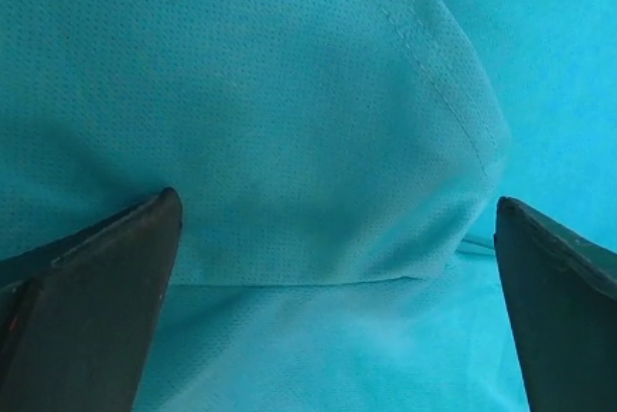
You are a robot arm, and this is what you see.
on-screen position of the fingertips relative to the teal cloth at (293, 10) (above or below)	below
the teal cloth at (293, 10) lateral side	left
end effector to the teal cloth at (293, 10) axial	1.5 in
